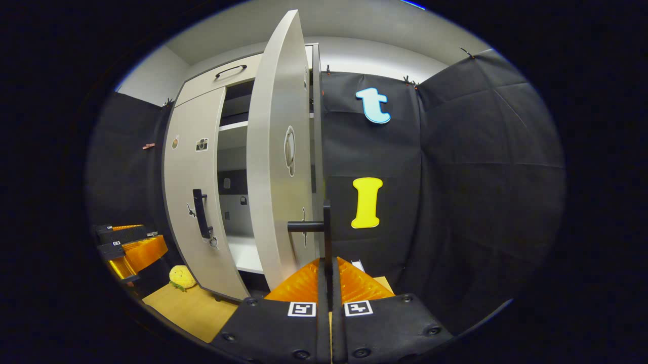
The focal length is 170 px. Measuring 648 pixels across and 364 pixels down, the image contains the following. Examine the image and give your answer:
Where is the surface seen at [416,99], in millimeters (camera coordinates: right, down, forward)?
(597, -636, 786)

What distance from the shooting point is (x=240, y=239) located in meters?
0.58

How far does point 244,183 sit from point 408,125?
36.97 inches

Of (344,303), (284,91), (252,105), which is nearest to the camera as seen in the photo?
(344,303)

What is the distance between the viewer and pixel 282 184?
120 millimetres

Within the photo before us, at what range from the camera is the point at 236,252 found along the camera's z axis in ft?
1.55

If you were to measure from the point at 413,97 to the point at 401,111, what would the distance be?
7.63 inches

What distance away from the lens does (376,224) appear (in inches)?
32.04

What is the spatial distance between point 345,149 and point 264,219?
734mm

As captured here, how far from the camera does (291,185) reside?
0.15 m

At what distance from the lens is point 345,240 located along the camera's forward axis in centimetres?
80.7

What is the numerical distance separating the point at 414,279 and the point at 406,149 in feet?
2.95

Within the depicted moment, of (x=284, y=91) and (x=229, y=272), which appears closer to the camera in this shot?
(x=284, y=91)

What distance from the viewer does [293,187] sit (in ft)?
0.51

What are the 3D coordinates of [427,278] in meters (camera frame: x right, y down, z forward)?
(0.587, 0.601, 0.643)

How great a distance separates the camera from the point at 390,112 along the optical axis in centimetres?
78.8
